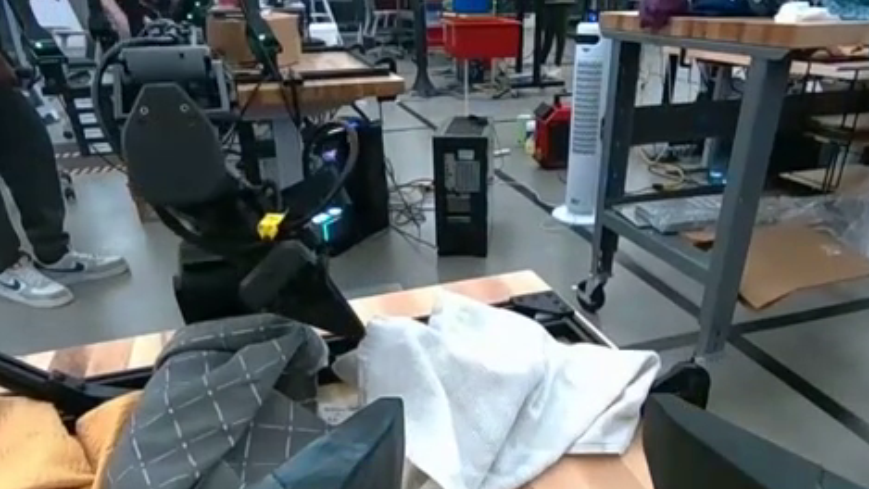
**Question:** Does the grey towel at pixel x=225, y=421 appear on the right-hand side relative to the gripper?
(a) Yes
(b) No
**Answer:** b

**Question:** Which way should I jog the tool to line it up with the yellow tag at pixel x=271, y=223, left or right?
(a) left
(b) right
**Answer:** a

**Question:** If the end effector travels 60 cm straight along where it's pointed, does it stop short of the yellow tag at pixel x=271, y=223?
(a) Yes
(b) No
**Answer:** b

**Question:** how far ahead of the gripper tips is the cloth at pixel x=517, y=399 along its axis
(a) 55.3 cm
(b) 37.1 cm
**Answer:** b

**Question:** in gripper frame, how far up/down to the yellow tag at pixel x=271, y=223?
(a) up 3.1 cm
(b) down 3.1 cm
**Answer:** b

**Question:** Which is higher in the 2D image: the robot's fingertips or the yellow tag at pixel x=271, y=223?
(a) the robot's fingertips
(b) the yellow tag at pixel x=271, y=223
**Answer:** b

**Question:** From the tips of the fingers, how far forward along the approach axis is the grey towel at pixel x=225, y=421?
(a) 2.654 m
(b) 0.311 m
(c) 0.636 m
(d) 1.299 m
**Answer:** b

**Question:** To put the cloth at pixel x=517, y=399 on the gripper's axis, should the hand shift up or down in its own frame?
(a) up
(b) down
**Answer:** b

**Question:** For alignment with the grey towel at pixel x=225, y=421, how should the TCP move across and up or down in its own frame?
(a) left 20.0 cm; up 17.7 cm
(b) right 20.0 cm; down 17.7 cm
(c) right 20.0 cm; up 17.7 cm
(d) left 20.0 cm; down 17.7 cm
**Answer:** d

